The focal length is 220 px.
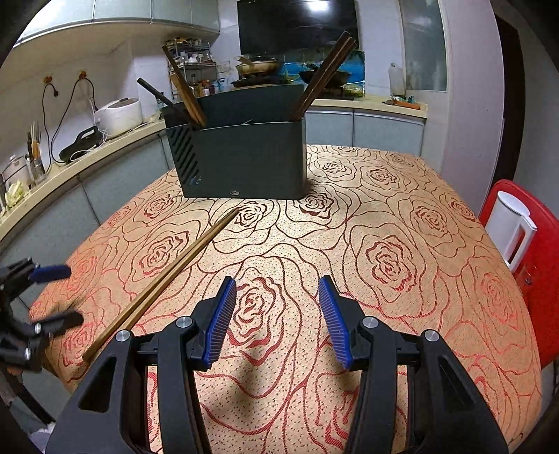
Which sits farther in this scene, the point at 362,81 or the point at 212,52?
the point at 212,52

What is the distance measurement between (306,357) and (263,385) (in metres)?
0.037

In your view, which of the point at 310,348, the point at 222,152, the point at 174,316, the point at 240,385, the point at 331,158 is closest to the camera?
the point at 240,385

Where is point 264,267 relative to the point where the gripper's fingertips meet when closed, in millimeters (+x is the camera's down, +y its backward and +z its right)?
(1, -79, -14)

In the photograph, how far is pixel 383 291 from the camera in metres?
0.171

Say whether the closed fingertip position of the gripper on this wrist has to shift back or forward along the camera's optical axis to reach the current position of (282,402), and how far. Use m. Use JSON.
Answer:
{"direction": "back", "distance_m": 0.023}

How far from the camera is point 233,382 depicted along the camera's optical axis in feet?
0.390

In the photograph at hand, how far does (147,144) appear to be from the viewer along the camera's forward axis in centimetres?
73.7

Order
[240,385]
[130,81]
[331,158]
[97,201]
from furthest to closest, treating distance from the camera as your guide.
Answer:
[130,81]
[97,201]
[331,158]
[240,385]

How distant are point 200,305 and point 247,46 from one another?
1.723m

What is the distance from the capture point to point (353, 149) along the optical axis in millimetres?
495

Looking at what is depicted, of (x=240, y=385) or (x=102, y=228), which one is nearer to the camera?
(x=240, y=385)

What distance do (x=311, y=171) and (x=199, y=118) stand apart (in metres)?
0.222

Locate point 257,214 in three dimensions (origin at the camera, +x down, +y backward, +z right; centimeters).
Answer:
(-2.0, -28.6, -2.6)

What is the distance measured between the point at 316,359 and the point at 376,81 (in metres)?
1.682

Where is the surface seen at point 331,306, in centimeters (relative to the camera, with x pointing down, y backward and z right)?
(3.7, -9.7, 2.6)

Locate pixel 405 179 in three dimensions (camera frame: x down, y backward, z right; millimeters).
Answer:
(-95, -352, 244)

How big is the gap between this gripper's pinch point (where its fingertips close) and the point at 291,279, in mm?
66

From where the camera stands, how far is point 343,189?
12.92 inches

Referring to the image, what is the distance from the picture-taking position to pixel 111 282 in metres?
0.196

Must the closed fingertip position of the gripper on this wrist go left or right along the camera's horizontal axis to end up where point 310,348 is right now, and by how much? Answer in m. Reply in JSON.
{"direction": "right", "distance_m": 0.023}

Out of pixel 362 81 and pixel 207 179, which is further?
pixel 362 81

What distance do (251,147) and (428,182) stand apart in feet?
1.112

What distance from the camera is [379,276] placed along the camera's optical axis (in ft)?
0.608

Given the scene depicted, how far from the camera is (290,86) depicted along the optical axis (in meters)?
0.247

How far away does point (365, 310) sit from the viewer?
6.20 inches

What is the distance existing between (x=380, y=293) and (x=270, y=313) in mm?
97
